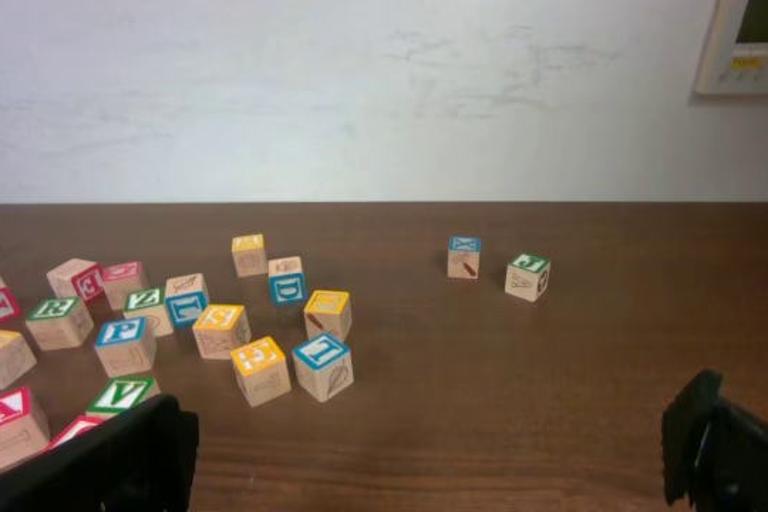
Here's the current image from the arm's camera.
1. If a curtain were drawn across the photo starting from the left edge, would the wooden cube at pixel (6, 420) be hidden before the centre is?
yes
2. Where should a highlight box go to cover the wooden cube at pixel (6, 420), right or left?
left
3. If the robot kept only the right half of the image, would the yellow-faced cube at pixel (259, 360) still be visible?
no
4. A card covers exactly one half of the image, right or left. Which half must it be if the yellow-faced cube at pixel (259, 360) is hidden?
left
